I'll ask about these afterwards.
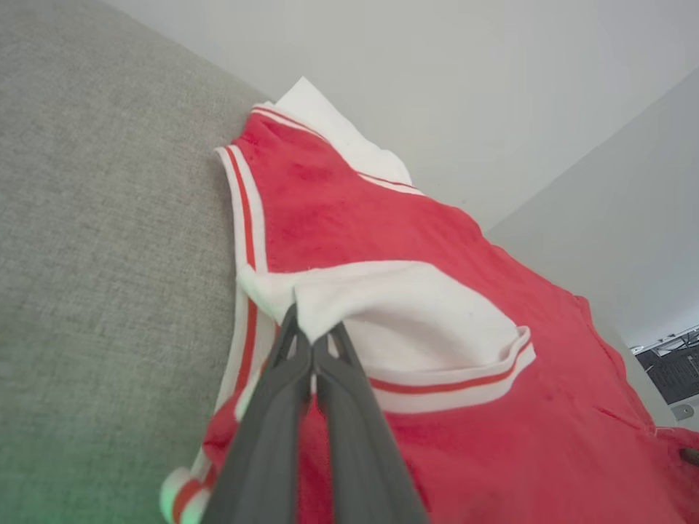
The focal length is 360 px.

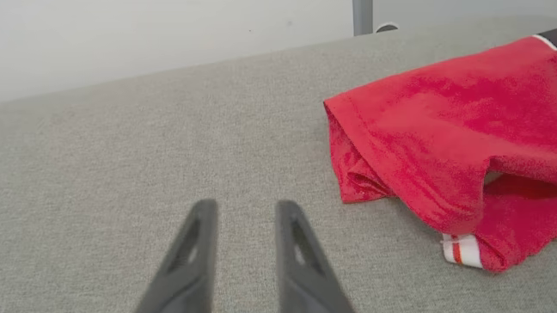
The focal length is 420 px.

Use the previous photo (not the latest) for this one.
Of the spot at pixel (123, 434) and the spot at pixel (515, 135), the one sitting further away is the spot at pixel (515, 135).
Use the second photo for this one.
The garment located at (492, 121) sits 10.8 inches from the camera.
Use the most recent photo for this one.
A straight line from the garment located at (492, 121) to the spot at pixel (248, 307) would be 7.4 inches long.
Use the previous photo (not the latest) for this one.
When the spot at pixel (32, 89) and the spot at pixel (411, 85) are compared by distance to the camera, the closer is the spot at pixel (32, 89).
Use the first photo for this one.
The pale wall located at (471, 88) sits 20.5 inches from the camera.
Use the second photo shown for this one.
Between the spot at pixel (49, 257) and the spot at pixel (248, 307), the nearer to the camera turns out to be the spot at pixel (248, 307).
